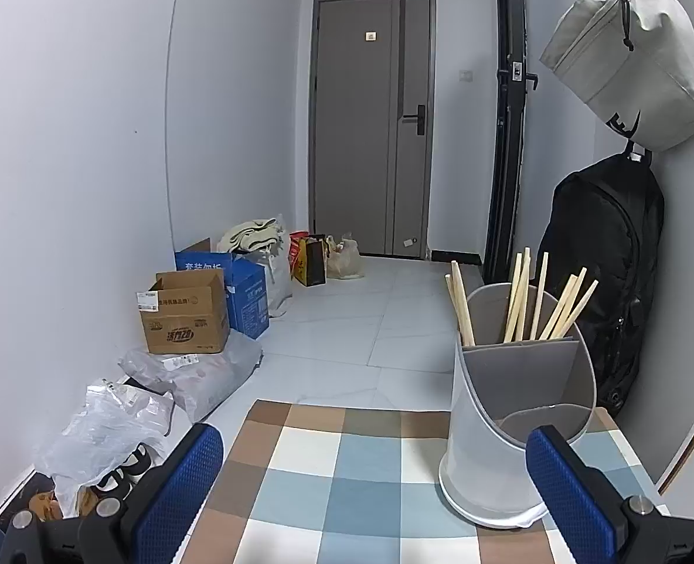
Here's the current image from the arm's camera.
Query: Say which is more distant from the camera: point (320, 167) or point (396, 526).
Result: point (320, 167)
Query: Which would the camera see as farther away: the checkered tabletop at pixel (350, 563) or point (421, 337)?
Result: point (421, 337)
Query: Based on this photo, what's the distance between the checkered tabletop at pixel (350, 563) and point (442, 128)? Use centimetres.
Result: 246
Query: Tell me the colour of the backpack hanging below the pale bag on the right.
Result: The backpack is black.
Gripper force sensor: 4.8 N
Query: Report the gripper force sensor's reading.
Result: 4.8 N
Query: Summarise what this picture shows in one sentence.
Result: A gripper faces a plastic holder of wooden sticks on a cloth-covered table, in a hallway with boxes and bags along one wall.
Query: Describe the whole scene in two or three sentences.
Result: A table with a checked cloth stands in front of the camera, holding a plastic container with thin wooden sticks in it. Behind it, a hallway with a pale tiled floor leads to a closed door, with boxes and bags along the left wall. Two bags hang on the right, and the gripper's jaws show at the bottom corners.
